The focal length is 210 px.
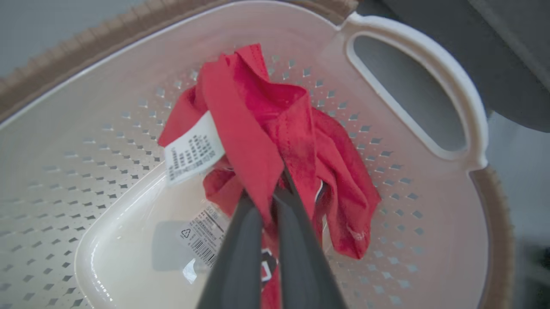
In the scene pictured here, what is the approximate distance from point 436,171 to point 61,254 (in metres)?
0.30

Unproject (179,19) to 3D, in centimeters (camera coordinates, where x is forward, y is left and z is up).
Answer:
(11.1, 5.1, 6.9)

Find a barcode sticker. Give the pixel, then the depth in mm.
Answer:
[202,236], 216 mm

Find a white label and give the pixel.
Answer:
(194,152)

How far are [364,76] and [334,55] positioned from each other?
0.074 ft

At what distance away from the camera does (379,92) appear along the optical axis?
0.420ft

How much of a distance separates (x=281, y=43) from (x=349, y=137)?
8.6 centimetres

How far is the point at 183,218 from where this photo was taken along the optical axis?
215 mm

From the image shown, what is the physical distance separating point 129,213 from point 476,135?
27.6cm

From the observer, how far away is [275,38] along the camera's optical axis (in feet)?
0.45

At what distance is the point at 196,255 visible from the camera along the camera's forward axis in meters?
0.21

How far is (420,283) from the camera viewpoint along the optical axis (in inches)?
5.00

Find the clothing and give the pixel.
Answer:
(300,141)

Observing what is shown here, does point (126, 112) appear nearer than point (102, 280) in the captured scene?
Yes

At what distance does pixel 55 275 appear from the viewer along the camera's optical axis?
164mm

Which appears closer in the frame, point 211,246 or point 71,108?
point 71,108

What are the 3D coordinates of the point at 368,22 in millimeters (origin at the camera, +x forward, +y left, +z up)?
(106, -48, 64)

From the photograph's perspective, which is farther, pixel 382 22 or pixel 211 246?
pixel 211 246

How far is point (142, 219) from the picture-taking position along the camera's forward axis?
0.21 meters

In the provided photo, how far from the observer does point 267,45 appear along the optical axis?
5.61 inches
